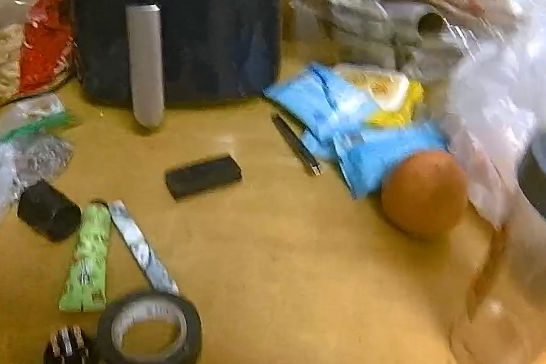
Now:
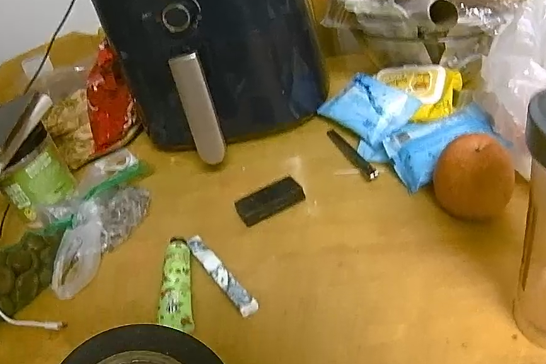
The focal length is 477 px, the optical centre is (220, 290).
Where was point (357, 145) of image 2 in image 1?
[302, 135]
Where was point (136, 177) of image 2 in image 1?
[60, 126]
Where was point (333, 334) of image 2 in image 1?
[260, 332]
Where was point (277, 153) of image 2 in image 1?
[215, 127]
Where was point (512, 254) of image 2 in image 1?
[454, 278]
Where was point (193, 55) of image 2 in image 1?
[155, 7]
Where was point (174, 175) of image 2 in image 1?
[101, 131]
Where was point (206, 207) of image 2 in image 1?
[132, 171]
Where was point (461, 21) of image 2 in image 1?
[443, 37]
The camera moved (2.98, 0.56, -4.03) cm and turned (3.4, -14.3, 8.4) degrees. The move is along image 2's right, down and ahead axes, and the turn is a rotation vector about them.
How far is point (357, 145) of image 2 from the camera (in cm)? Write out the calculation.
In image 1: (302, 135)
Lens distortion: too large to triangulate
Estimated depth ≈ 51.6 cm
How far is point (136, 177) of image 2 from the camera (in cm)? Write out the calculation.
In image 1: (60, 126)
Lens distortion: too large to triangulate
Estimated depth ≈ 60.1 cm
